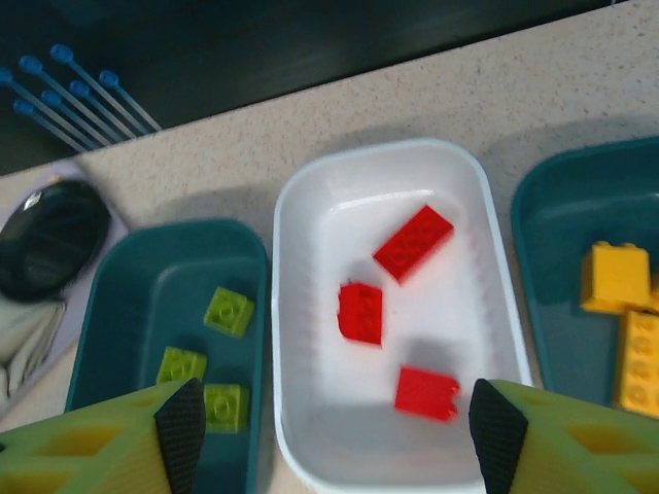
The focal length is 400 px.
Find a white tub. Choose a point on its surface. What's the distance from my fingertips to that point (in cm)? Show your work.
Where the fingertips would meet: pixel (337, 400), depth: about 9.3 cm
White tub: pixel (452, 320), depth: about 32.1 cm
Forward = object depth - fingertip depth = 32.1 - 9.3 = 22.8 cm
Right of the fingertips: about 9.5 cm
Down from the fingertips: about 2.1 cm
Distance = sqrt(forward^2 + right^2 + down^2) = sqrt(22.8^2 + 9.5^2 + 2.1^2) = 24.8 cm
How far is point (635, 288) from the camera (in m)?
0.266
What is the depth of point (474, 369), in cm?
30.4
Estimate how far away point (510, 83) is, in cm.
38.4
